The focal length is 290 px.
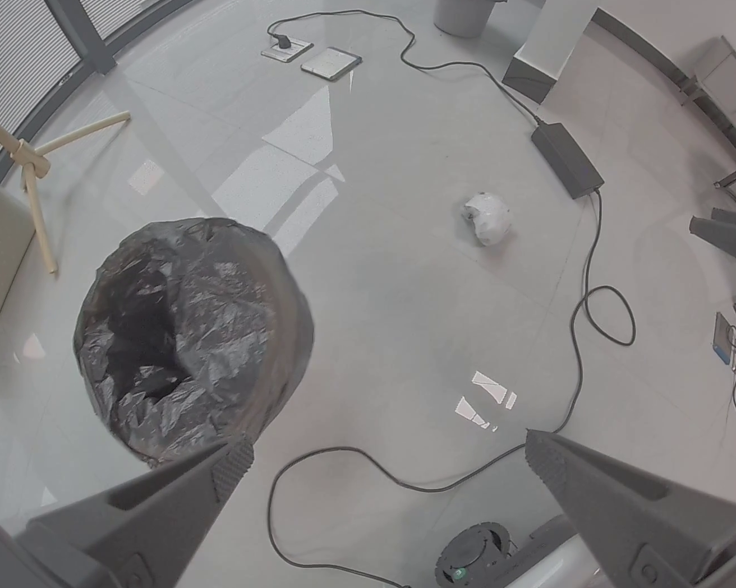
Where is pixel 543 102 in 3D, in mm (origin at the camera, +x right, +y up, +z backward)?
(514, 576, -675)

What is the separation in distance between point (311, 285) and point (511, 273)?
1.267ft

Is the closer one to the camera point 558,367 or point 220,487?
point 220,487

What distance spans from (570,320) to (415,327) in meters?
0.330

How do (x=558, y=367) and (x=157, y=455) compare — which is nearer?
(x=157, y=455)

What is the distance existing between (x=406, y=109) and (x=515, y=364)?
628mm

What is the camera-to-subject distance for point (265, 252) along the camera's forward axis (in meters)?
0.289

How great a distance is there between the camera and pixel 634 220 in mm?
584

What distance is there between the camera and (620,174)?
0.622m

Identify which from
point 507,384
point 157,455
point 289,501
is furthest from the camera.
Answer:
point 507,384

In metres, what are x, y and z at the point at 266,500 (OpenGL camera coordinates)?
(-0.179, -0.352, -0.425)

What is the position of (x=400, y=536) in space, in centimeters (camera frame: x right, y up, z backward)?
(4.8, -42.2, -41.2)

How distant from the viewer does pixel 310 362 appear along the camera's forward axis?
1.596ft

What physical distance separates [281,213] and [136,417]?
1.409 feet

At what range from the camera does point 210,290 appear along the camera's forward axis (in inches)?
9.88

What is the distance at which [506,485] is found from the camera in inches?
17.12

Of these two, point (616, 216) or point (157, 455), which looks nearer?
point (157, 455)

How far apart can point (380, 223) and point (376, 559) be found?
62.0cm

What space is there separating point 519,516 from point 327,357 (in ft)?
1.540

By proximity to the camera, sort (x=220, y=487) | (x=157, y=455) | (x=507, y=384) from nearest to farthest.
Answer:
1. (x=220, y=487)
2. (x=157, y=455)
3. (x=507, y=384)

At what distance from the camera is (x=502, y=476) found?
0.439 metres

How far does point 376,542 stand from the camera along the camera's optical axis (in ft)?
1.343

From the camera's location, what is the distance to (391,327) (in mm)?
504
